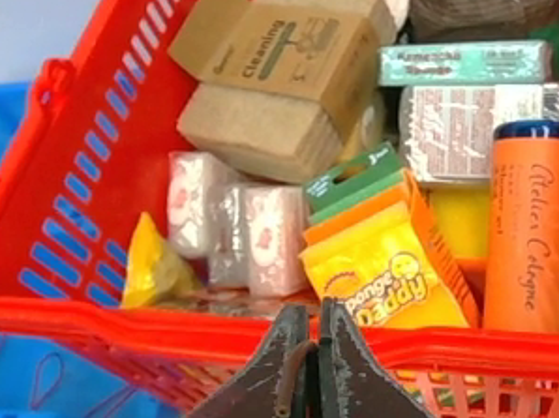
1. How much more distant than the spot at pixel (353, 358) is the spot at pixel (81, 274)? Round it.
0.32 m
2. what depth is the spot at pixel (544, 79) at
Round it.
0.47 m
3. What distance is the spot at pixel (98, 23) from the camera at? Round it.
0.45 m
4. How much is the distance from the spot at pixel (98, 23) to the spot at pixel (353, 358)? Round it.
0.39 m
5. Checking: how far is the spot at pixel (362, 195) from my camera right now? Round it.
0.47 m
